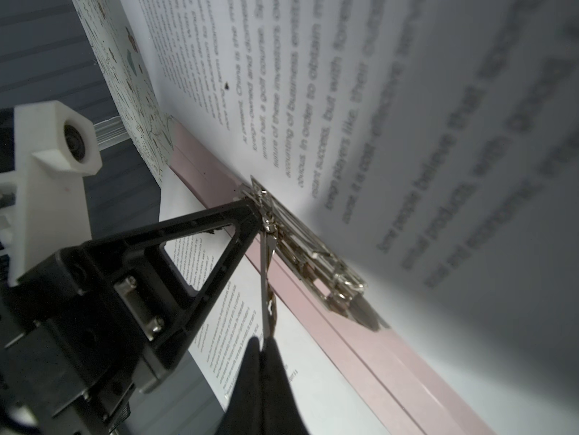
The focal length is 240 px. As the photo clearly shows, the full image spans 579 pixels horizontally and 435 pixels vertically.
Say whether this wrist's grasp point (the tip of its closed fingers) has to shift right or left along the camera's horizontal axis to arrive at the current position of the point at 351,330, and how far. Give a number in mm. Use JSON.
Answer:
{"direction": "right", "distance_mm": 40}

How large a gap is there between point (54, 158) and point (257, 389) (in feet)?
0.452

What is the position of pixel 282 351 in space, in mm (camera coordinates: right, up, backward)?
(-6, -89, -175)

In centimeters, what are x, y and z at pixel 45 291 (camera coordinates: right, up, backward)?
(-9.2, -2.6, -8.3)

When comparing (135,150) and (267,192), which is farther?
(135,150)

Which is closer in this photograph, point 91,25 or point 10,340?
point 10,340

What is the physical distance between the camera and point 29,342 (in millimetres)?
73

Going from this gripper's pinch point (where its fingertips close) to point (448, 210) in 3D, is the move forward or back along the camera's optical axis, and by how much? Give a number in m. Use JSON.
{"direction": "back", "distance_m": 0.039}

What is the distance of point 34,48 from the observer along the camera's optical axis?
38.0 cm

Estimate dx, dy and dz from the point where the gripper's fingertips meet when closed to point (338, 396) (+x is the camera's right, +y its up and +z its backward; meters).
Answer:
(0.039, -0.052, -0.057)

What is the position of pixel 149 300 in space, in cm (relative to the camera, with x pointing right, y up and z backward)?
(-6.7, -3.7, -11.0)

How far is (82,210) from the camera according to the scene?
0.437ft

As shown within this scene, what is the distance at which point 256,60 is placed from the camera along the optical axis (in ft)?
0.255

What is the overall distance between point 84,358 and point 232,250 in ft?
0.223

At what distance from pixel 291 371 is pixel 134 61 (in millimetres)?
279

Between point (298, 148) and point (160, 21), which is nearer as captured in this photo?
point (298, 148)

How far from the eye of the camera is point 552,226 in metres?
0.044

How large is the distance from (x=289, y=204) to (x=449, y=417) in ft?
0.301

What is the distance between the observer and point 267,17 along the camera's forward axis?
0.217 ft

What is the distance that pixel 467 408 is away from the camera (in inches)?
3.28

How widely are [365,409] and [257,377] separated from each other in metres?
0.099

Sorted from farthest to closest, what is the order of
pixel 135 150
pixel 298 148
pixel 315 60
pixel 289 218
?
pixel 135 150
pixel 289 218
pixel 298 148
pixel 315 60

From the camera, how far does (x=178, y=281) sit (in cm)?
13.8

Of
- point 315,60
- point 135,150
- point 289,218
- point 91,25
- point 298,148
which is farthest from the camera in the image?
point 135,150

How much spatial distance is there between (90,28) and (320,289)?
1.484 ft

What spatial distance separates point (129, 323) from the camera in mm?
97

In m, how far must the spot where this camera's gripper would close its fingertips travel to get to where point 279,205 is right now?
0.059
